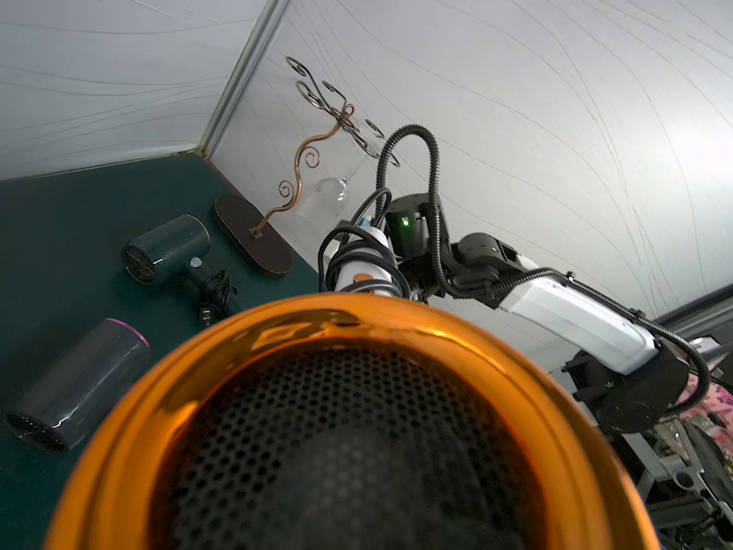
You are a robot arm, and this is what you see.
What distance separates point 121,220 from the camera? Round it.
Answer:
48 cm
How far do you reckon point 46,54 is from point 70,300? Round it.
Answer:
29 cm
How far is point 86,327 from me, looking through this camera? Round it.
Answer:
37 cm
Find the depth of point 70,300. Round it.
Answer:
37 cm
